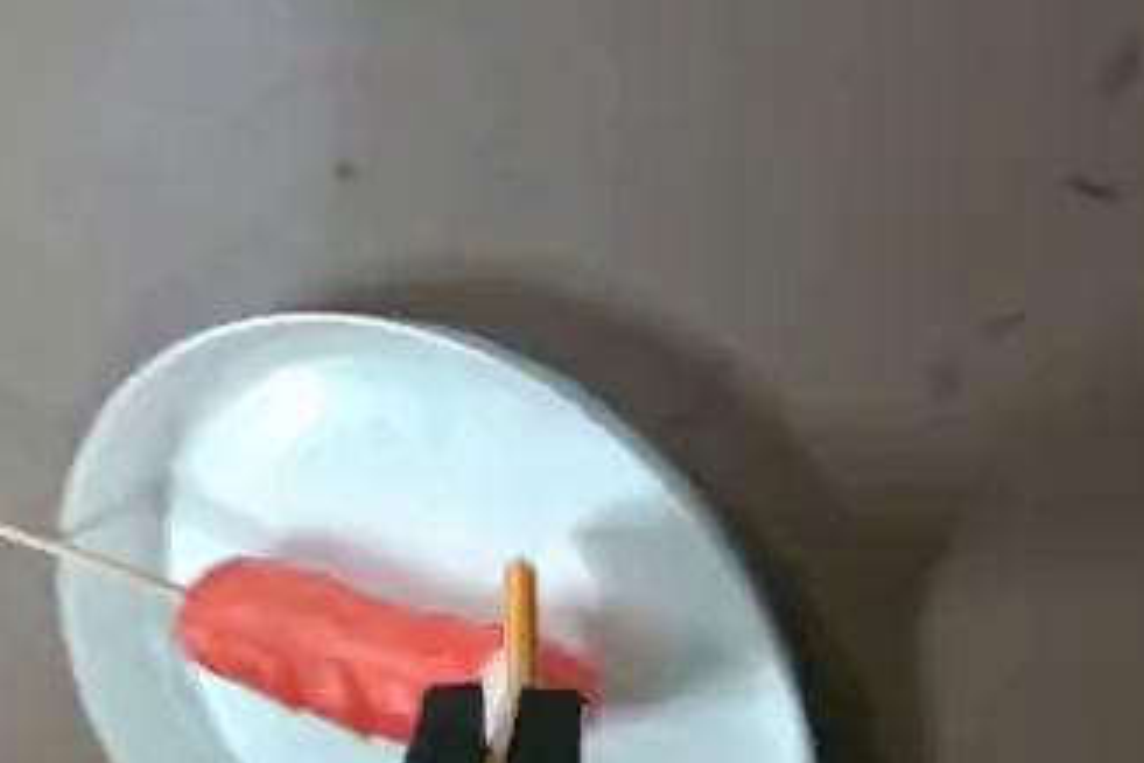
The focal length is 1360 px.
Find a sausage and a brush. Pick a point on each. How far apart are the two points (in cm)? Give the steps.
Sausage: at (351, 645), depth ≈ 28.2 cm
Brush: at (516, 638), depth ≈ 17.9 cm
Offset across the image ≈ 4.9 cm
Depth offset = 28.2 - 17.9 = 10.3 cm
Total distance = √(offset across the image² + depth offset²) = √(4.9² + 10.3²) = 11.4 cm
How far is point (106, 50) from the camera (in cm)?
29.3
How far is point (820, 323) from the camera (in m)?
0.244
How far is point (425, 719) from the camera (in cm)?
13.8
